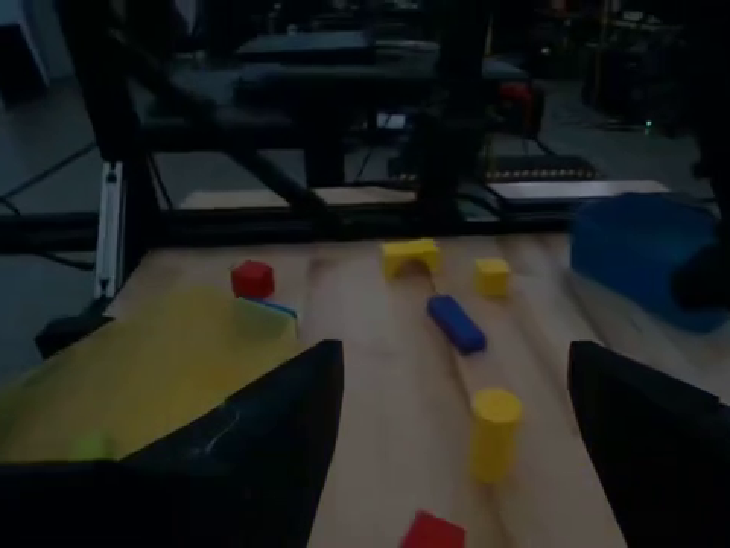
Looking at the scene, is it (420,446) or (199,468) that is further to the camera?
(420,446)

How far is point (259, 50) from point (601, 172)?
9.290ft

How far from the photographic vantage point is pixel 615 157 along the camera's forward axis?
3.413 m

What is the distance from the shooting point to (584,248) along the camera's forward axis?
0.524 m

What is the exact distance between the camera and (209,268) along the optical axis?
1.906 feet

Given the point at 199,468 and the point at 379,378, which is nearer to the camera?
the point at 199,468

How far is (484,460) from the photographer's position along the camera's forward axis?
0.308 m

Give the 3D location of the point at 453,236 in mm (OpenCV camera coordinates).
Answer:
(116, -48, 632)

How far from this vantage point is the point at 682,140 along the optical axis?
3765mm

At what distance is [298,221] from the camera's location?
2.096ft

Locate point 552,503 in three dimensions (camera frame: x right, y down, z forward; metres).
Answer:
(0.120, 0.146, 0.303)

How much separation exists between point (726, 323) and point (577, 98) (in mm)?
5123

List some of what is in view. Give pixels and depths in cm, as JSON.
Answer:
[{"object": "yellow cylinder", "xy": [496, 431], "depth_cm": 29.2}]

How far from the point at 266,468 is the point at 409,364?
1.198 ft

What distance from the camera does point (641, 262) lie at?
46.6 cm

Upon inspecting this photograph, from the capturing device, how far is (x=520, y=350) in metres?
0.432

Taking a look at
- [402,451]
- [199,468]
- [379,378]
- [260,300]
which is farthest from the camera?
[260,300]
